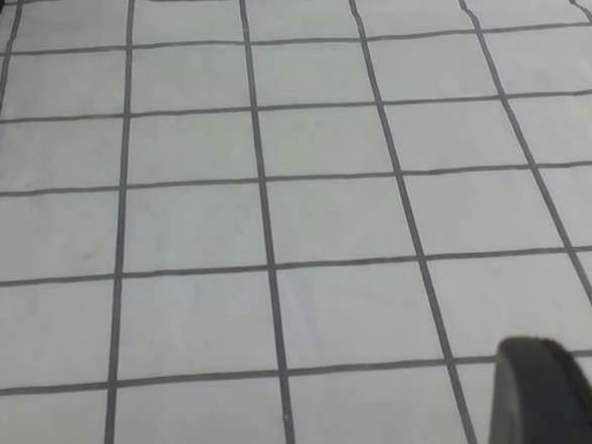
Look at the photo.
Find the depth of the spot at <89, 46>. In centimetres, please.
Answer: 42.4 cm
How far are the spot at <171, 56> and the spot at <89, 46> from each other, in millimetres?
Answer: 40 mm
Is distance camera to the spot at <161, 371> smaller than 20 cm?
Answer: no
